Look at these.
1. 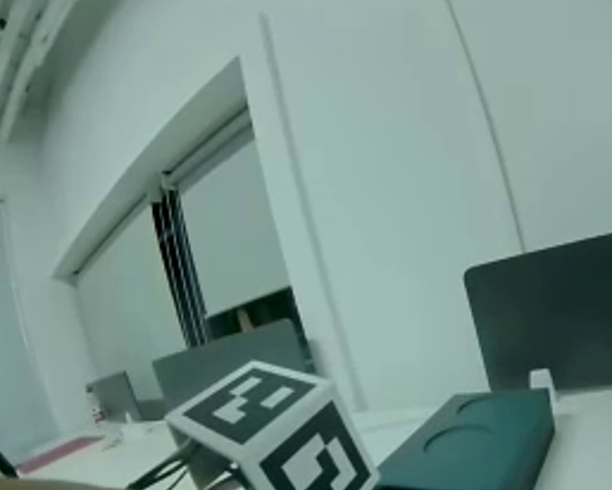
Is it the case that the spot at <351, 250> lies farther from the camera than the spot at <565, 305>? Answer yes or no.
yes
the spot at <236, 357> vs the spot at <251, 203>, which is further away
the spot at <251, 203>
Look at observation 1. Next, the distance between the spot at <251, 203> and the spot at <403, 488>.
45.5 in
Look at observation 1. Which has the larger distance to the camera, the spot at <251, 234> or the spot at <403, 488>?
the spot at <251, 234>
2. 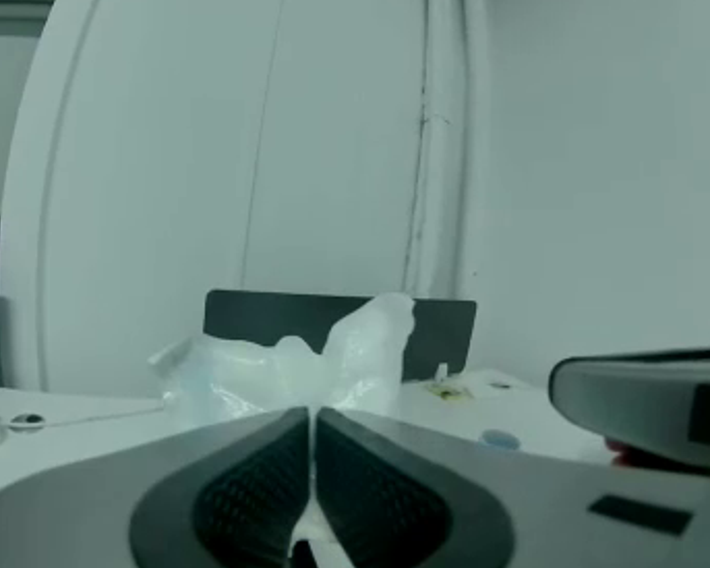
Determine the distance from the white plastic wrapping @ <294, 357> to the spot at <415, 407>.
28.5 in
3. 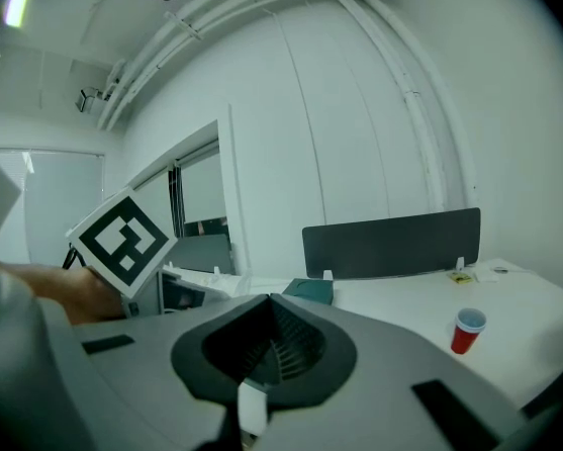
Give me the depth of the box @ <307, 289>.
19.3 in
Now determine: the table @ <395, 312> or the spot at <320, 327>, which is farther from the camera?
the table @ <395, 312>
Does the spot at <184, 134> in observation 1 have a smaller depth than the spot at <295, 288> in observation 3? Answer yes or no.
no
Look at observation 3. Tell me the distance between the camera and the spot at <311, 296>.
17.4 in
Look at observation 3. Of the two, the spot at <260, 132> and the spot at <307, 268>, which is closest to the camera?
the spot at <307, 268>
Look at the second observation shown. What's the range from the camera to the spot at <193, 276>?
25.9 in
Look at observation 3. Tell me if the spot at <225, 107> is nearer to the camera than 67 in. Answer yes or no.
yes
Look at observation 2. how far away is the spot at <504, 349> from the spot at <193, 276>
42.0 in
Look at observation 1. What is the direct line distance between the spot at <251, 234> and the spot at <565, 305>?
42.1 in
